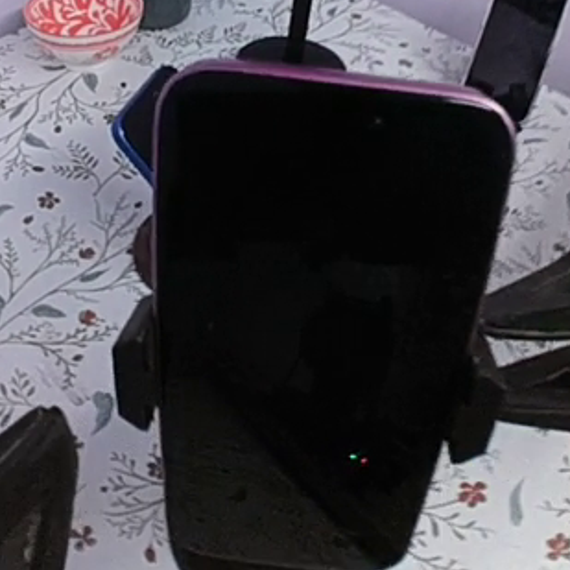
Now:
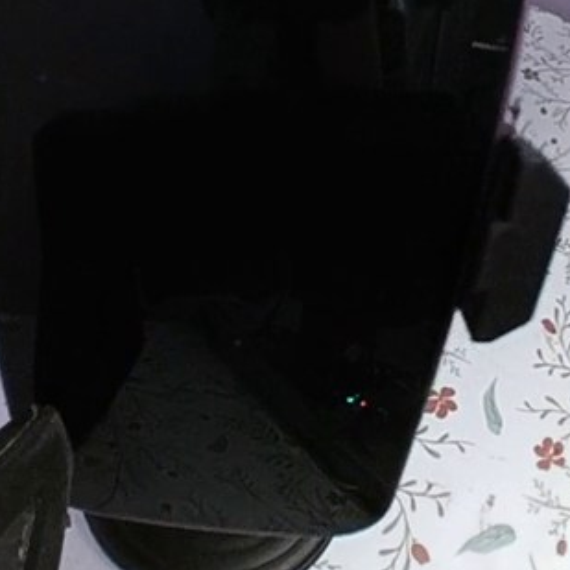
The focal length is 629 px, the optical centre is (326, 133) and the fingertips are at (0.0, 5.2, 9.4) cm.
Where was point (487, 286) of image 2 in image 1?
[458, 436]
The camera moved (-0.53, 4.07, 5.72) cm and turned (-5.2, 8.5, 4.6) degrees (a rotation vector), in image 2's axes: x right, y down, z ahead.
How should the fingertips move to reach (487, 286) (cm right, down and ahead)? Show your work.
Match in image 1: (458, 436)
Lens distortion: too large to triangulate
Depth by eye ~ 9.6 cm
Right of the camera ~ 2.6 cm
Down from the camera ~ 2.5 cm
Offset = (right, down, depth) - fingertips = (2.6, 2.5, 9.6) - (0.0, 5.2, 9.4) = (2.6, -2.7, 0.2) cm
Would closing now pinch that exact spot? no
